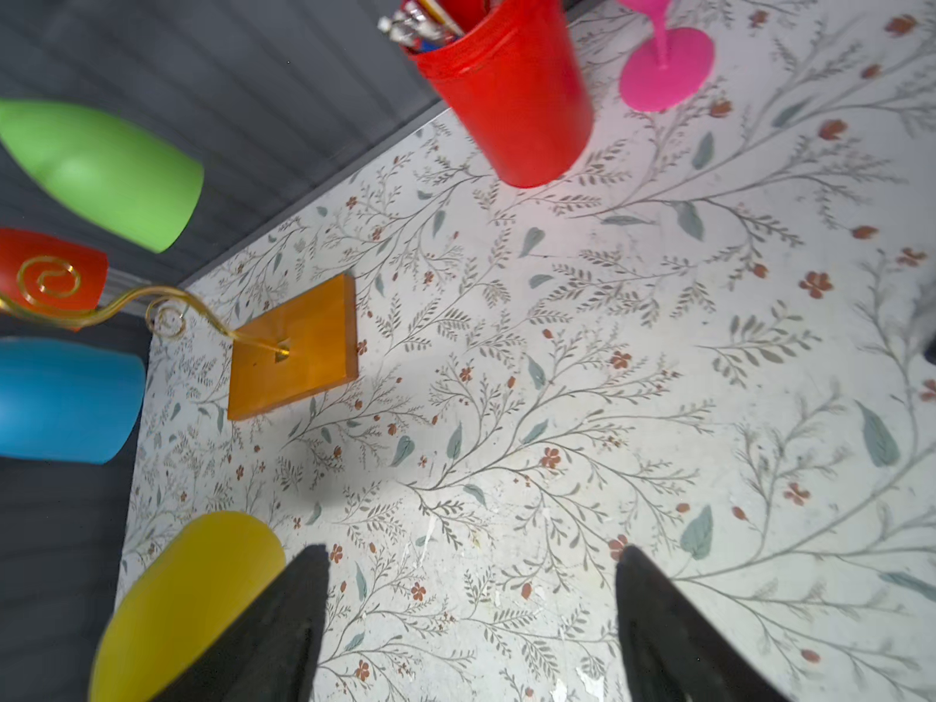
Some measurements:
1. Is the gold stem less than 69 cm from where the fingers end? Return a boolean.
True
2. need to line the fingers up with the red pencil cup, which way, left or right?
right
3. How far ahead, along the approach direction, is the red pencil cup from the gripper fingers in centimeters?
26.1
